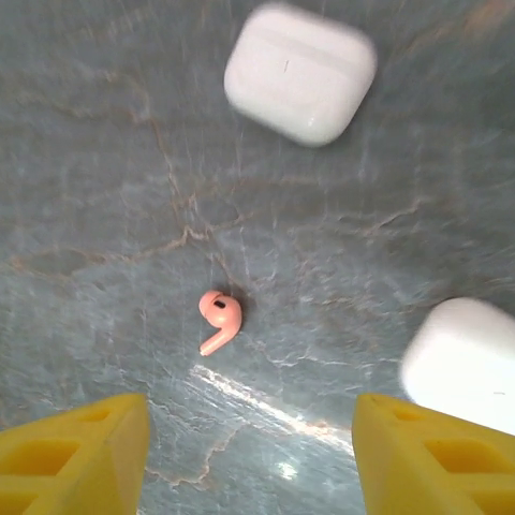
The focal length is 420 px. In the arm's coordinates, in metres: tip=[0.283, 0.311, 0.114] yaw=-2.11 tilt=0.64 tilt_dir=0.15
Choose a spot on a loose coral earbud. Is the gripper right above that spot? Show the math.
Loose coral earbud: pixel (221, 320)
Where the gripper would land: (343, 342)
Gap right in the image ≈ -0.052 m
Gap up in the image ≈ 0.007 m
Image right, in the arm's axes = (cos(yaw), sin(yaw)) = (cos(-2.11), sin(-2.11)) = (-0.513, -0.858)
Image up, in the arm's axes = (-sin(yaw), cos(yaw)) = (0.858, -0.513)
Move = gap right × image right + gap up × image up = -0.052 × (-0.513, -0.858) + 0.007 × (0.858, -0.513) = (0.033, 0.041) m
Target = tip + move = (0.283, 0.311) + (0.033, 0.041) = (0.316, 0.352) m
Length of the move = √(0.033² + 0.041²) = 0.053 m
Lined up (within 0.02 m)? 0.053 ≥ 0.02, so no
